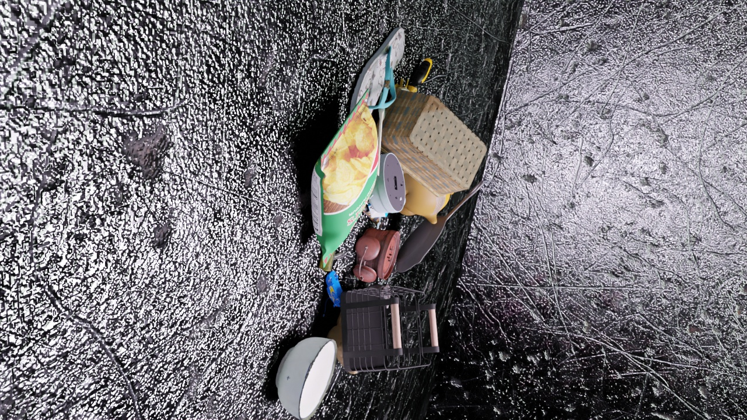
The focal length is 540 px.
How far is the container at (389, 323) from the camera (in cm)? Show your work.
Edge pixels: (340, 326), (437, 326)
True span parallel to the image plane ≈ 20.5 cm
Apparent span = 437 − 340 = 97 px
Depth = focal length × true span ÷ apparent span = 540 × 20.5 ÷ 97 = 114.1 cm
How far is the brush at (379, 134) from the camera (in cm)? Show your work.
Edge pixels: (384, 89), (377, 174)
True span parallel to the image plane ≈ 16.8 cm
Apparent span = √((384 − 377)² + (174 − 89)²) = 85 px
Depth = focal length × true span ÷ apparent span = 540 × 16.8 ÷ 85 = 106.7 cm
